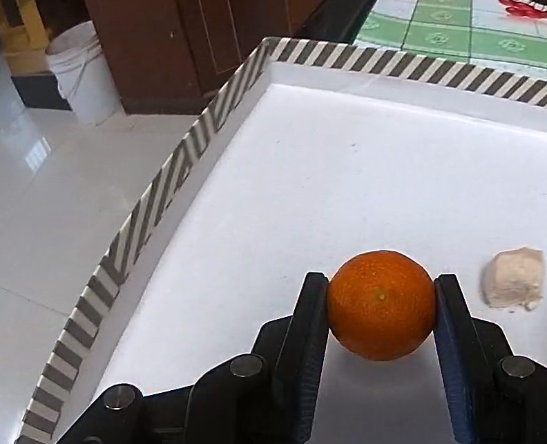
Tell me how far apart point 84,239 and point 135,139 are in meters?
0.465

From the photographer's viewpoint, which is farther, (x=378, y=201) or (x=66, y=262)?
(x=66, y=262)

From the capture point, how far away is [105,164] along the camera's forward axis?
5.011ft

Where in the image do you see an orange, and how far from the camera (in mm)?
(382, 304), 103 mm

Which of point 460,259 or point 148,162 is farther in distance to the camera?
point 148,162

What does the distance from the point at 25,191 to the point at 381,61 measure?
1.696 meters

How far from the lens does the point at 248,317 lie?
18.3 centimetres

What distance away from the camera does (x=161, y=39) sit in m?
1.369

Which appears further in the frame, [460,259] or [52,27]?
[52,27]

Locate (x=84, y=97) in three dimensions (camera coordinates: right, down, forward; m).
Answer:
(-0.832, -0.495, 1.643)

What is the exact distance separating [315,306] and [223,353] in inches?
3.33

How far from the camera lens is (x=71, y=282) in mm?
1208

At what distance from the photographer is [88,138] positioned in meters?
1.664

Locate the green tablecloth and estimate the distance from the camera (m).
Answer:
(522, 46), 0.305 m

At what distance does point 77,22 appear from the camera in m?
1.685

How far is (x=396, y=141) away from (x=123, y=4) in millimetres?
1403

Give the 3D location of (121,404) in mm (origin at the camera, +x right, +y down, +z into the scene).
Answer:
(-31, 35, 75)

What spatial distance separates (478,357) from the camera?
78mm

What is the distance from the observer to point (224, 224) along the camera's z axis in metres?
0.216
